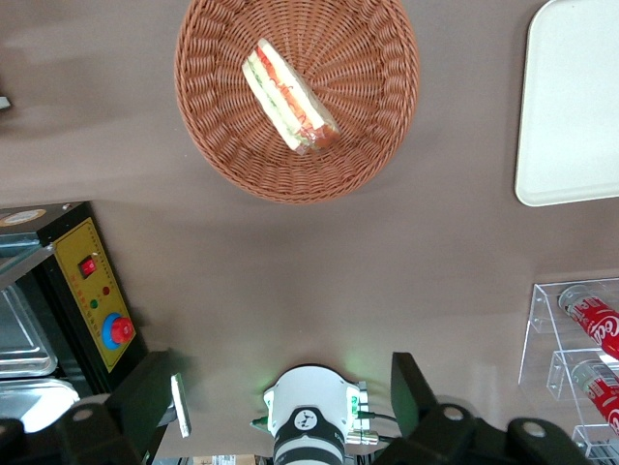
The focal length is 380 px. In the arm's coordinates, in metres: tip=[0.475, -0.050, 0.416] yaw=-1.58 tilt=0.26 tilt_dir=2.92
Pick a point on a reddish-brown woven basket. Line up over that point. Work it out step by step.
Reddish-brown woven basket: at (351, 47)
Where the gripper would land: (316, 160)
Gap right in the picture ≈ 0.044 m
Gap up in the picture ≈ 0.140 m
Picture right, in the arm's axes = (cos(yaw), sin(yaw)) = (cos(-1.58), sin(-1.58)) = (-0.009, -1.000)
Picture up, in the arm's axes = (-sin(yaw), cos(yaw)) = (1.000, -0.009)
Move = gap right × picture right + gap up × picture up = 0.044 × (-0.009, -1.000) + 0.140 × (1.000, -0.009) = (0.140, -0.045) m
Target = tip + move = (0.475, -0.050) + (0.140, -0.045) = (0.615, -0.095) m
Distance to move = √(0.140² + (-0.045)²) = 0.147 m
Already lined up (within 0.02 m)? 0.147 ≥ 0.02, so no
